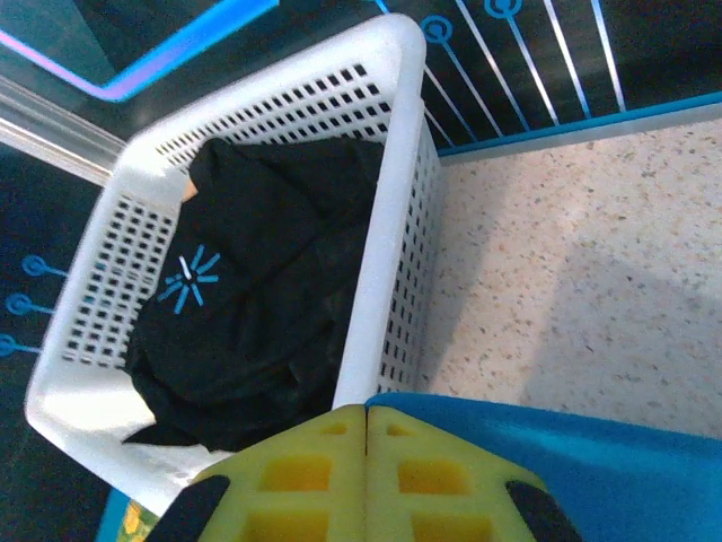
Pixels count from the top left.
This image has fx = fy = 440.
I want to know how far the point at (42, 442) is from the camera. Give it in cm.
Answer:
41.0
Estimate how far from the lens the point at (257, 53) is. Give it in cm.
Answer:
27.7
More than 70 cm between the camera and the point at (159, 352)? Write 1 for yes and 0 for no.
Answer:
0
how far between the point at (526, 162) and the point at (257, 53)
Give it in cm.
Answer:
18.2
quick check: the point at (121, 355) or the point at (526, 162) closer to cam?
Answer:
point at (526, 162)
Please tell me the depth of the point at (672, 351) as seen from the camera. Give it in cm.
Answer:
19.3
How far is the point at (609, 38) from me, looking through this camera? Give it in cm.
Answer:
21.5
